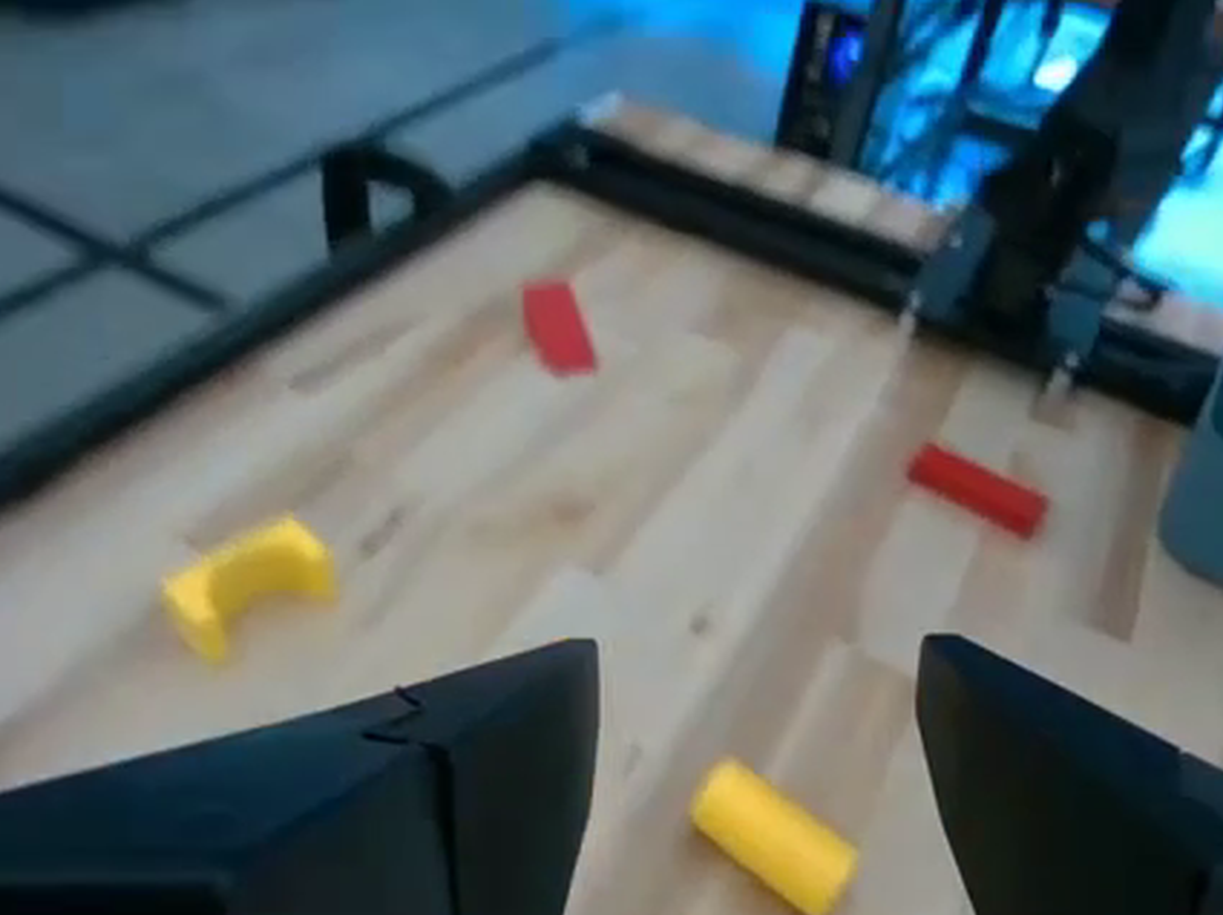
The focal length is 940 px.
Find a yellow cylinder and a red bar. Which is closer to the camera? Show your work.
Yellow cylinder: pixel (772, 838), depth ≈ 34.1 cm
Red bar: pixel (959, 479), depth ≈ 52.5 cm
Depths: 34.1 < 52.5
Closer: yellow cylinder
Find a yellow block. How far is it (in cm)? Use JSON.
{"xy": [274, 562], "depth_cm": 40.5}
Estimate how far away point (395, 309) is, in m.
0.585
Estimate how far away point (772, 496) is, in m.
0.512
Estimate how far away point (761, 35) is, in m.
3.716
